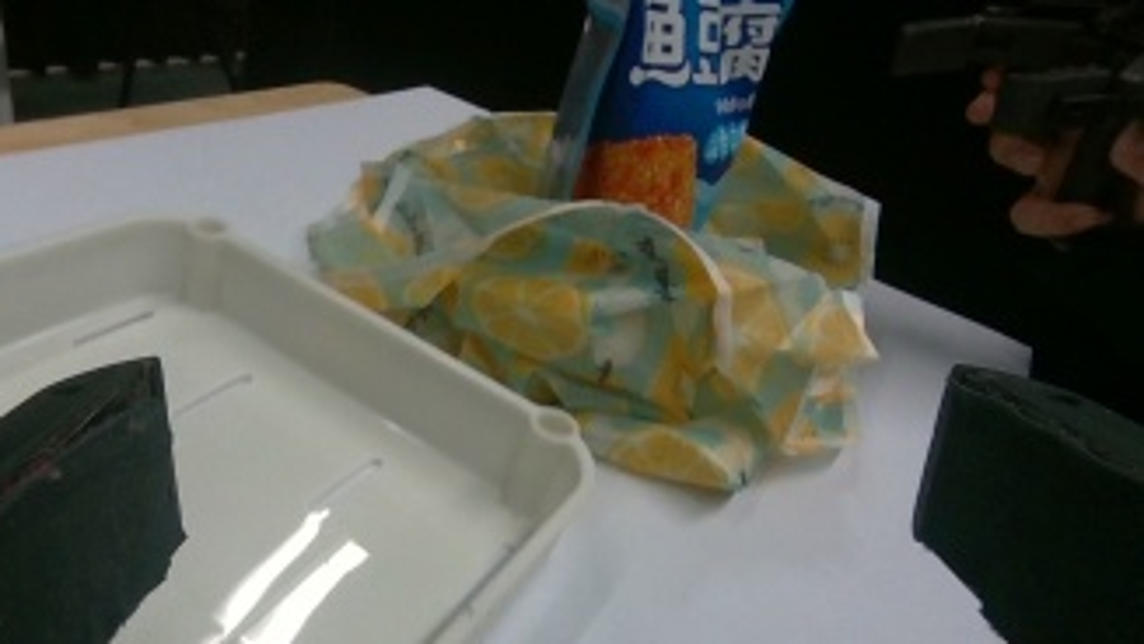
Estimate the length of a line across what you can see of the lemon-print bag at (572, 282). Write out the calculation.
Real size ≈ 21.9 cm
Opposite edges: (313, 231), (869, 342)
Size in the image = √((869 - 313)² + (342 - 231)²) = 567 px
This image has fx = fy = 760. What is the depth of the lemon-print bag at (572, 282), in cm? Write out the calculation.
Depth = focal length × real size / size in the image = 760 × 21.9 / 567 = 29.4 cm
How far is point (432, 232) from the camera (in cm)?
31.0
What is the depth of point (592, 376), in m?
0.29
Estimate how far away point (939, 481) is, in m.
0.09
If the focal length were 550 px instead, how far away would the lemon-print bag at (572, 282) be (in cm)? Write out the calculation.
Depth = focal length × real size / size in the image = 550 × 21.9 / 567 = 21.2 cm
